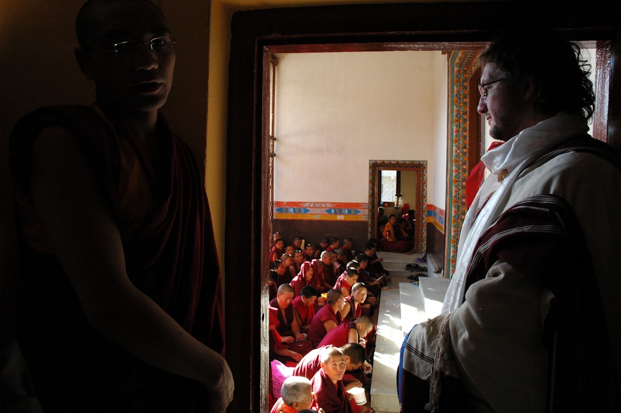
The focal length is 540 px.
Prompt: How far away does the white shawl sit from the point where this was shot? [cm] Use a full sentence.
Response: The camera sees the white shawl at a depth of 108 cm.

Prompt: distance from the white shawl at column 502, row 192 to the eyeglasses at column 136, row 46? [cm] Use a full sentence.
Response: Between the white shawl at column 502, row 192 and the eyeglasses at column 136, row 46, the distance is 73 cm.

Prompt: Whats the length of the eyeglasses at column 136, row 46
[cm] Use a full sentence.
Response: The real-world length of the eyeglasses at column 136, row 46 comes to approximately 14 cm.

